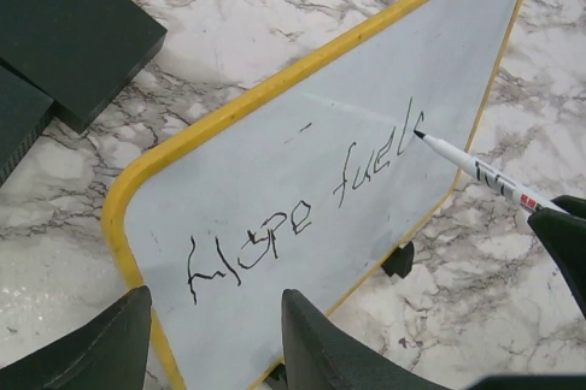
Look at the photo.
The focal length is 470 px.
If the image centre were the origin and the x-axis pointed left, would the marker at pixel (517, 193)'s x value be positive or negative? Return JSON. Answer: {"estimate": "negative"}
After flipping this image so left swaps with right, is the marker at pixel (517, 193) on the left or right? Return JSON. Answer: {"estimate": "left"}
